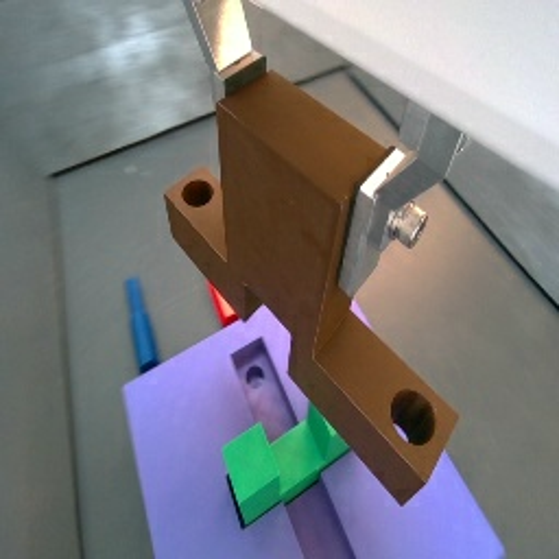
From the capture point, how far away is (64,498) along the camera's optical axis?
307 millimetres

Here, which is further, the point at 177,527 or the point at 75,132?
the point at 75,132

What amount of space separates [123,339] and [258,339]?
17.4 centimetres

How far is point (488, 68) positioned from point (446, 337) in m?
0.374

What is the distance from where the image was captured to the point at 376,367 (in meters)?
0.174

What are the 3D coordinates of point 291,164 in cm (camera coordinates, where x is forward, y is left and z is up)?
(12.4, -0.7, 3.2)

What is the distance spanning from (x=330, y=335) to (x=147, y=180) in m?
0.439

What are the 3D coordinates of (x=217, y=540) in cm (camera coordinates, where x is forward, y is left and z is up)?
(25.4, 4.2, -14.6)

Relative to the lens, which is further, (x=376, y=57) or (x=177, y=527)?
(x=177, y=527)

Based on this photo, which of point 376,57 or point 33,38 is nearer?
point 376,57

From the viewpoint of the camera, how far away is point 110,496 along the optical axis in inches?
12.64

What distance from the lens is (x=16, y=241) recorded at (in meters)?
0.417

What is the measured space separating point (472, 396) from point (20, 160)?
644 mm

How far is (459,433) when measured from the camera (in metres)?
0.339

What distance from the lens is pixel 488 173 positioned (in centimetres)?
46.4

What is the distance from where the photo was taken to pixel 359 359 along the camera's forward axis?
176 millimetres

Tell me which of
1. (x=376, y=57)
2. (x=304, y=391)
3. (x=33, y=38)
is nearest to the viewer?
(x=376, y=57)

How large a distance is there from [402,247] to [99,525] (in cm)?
41.2

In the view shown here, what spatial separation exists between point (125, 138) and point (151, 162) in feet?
0.193

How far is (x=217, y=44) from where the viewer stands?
13.9cm

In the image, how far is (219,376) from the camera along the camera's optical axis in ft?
1.036

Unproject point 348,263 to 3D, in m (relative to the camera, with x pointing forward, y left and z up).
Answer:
(0.134, -0.029, 0.005)

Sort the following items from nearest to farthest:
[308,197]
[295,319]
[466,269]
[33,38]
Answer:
[308,197], [295,319], [466,269], [33,38]
